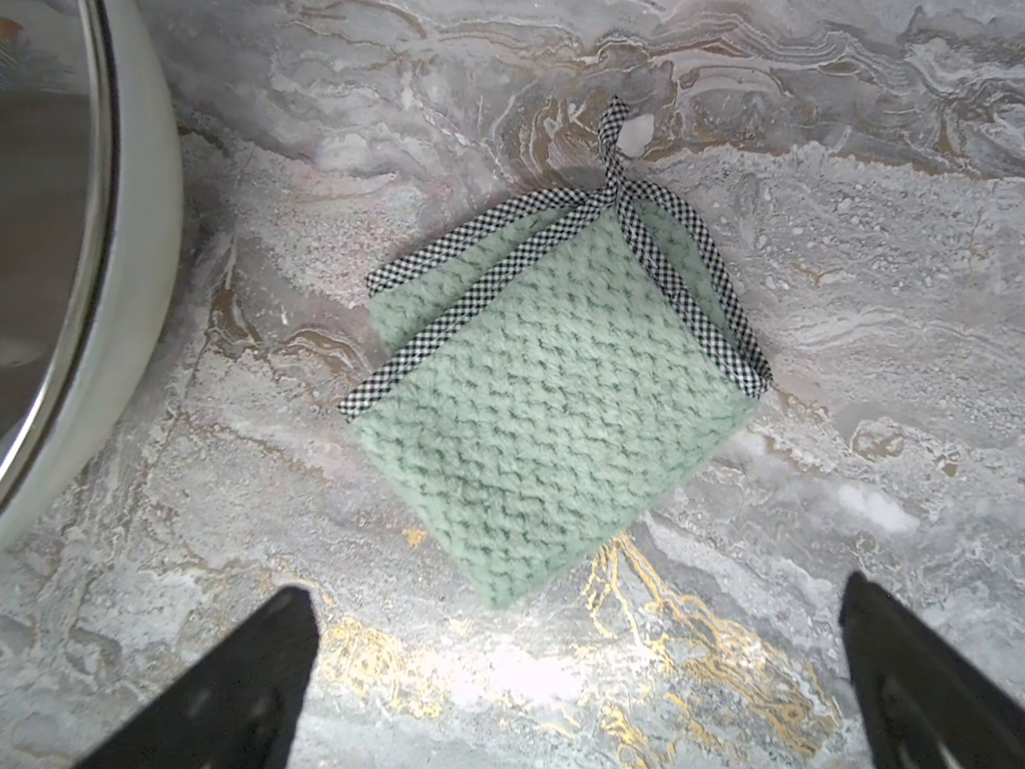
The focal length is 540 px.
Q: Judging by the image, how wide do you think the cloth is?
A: 15.6 cm
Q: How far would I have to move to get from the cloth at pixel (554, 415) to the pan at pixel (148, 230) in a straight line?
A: 15.5 cm
